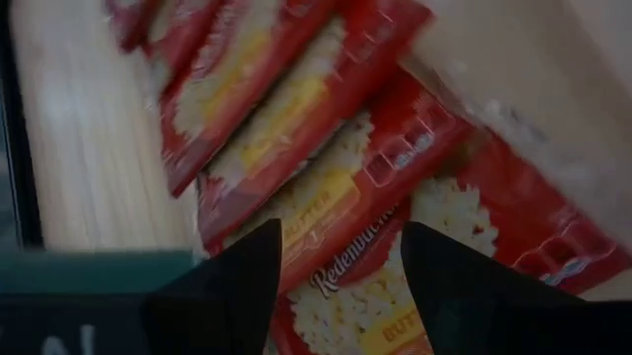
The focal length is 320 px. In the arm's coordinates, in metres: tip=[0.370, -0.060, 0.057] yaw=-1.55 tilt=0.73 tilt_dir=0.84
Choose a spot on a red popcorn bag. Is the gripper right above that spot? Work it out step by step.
Red popcorn bag: at (183, 24)
Going straight down, the gripper lands at: (404, 231)
Offset right in the picture ~ -0.145 m
Offset up in the picture ~ 0.146 m
Picture right, in the arm's axes = (cos(yaw), sin(yaw)) = (cos(-1.55), sin(-1.55)) = (0.021, -1.000)
Picture up, in the arm's axes = (-sin(yaw), cos(yaw)) = (1.000, 0.021)
Move = offset right * picture right + offset up * picture up = -0.145 * (0.021, -1.000) + 0.146 * (1.000, 0.021) = (0.143, 0.148) m
Goal = tip + move = (0.370, -0.060) + (0.143, 0.148) = (0.513, 0.088) m
Length of the move = sqrt(0.143**2 + 0.148**2) = 0.206 m
Lined up (within 0.02 m)? 0.206 >= 0.02, so no
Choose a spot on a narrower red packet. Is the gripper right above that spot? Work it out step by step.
Narrower red packet: at (339, 210)
Going straight down, the gripper lands at: (404, 231)
Offset right in the picture ~ -0.023 m
Offset up in the picture ~ 0.010 m
Picture right, in the arm's axes = (cos(yaw), sin(yaw)) = (cos(-1.55), sin(-1.55)) = (0.021, -1.000)
Picture up, in the arm's axes = (-sin(yaw), cos(yaw)) = (1.000, 0.021)
Move = offset right * picture right + offset up * picture up = -0.023 * (0.021, -1.000) + 0.010 * (1.000, 0.021) = (0.010, 0.023) m
Goal = tip + move = (0.370, -0.060) + (0.010, 0.023) = (0.380, -0.037) m
Length of the move = sqrt(0.010**2 + 0.023**2) = 0.025 m
Lined up (within 0.02 m)? 0.025 >= 0.02, so no
